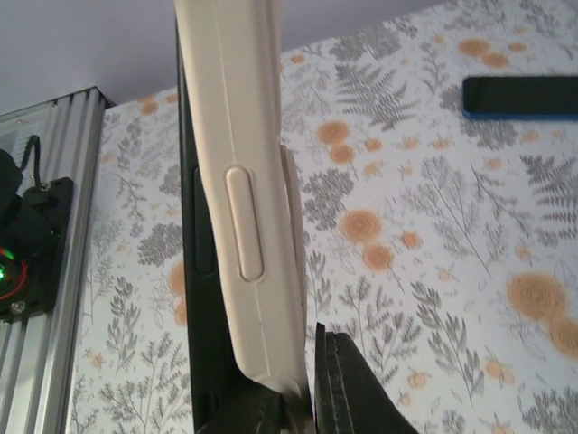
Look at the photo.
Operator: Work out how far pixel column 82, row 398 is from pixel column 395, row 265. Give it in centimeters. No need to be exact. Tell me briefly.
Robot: Best guess: 33 cm.
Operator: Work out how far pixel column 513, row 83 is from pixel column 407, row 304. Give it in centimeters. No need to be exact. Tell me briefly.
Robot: Best guess: 32 cm.
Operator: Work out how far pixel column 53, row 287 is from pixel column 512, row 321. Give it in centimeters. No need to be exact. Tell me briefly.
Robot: Best guess: 47 cm.
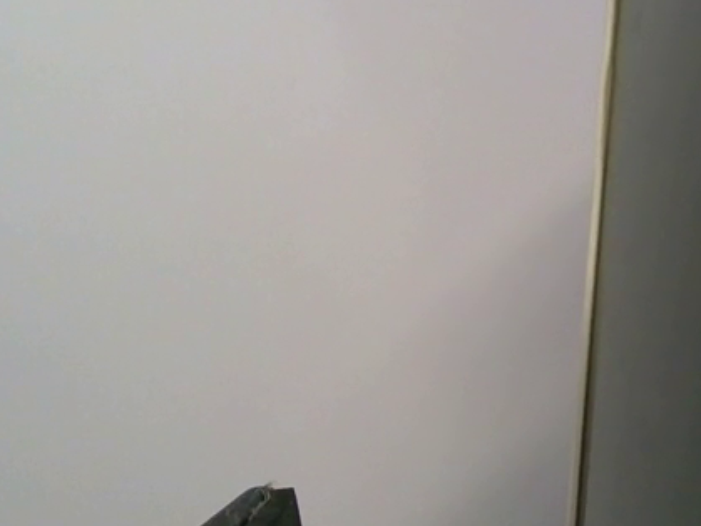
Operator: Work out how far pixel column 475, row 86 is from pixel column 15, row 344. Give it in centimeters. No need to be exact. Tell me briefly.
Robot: Best guess: 23 cm.
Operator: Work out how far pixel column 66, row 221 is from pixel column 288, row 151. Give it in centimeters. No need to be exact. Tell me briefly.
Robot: Best guess: 10 cm.
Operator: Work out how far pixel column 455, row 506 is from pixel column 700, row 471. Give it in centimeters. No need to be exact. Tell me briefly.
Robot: Best guess: 35 cm.
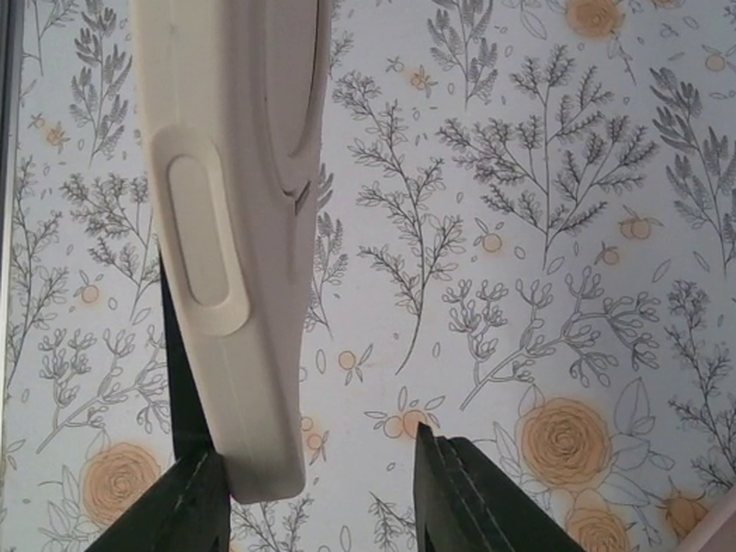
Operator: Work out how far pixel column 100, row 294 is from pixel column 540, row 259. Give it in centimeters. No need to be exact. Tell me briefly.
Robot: Best guess: 22 cm.
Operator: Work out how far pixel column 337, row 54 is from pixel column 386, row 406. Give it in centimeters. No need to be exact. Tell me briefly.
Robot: Best guess: 19 cm.
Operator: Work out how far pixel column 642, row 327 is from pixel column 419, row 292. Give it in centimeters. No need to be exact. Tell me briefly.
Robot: Best guess: 10 cm.
